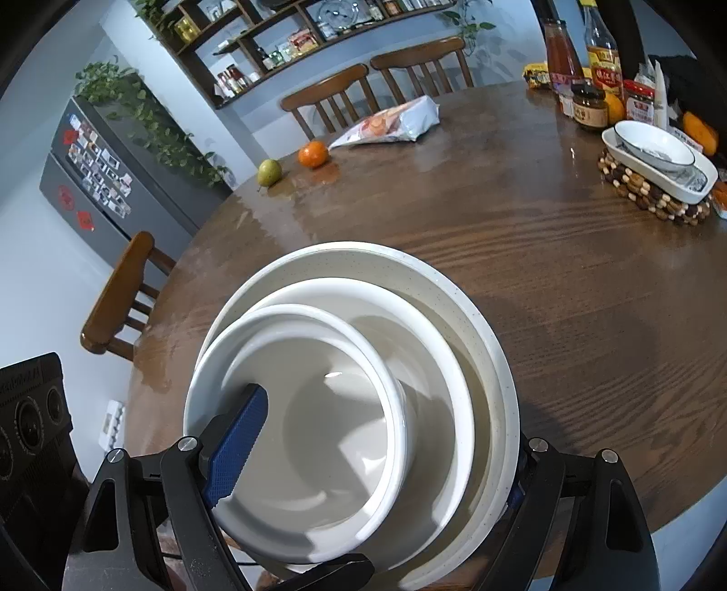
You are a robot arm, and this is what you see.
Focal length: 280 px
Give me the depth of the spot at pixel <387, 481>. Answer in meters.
Somewhere near 0.063m.

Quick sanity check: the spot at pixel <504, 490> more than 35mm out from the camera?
Yes

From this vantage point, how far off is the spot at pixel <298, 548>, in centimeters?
7.1cm, roughly.

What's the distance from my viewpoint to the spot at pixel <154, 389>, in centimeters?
The depth is 33.2cm.

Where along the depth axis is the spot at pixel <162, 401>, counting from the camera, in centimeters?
30.5cm.

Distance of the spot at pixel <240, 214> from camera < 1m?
Yes

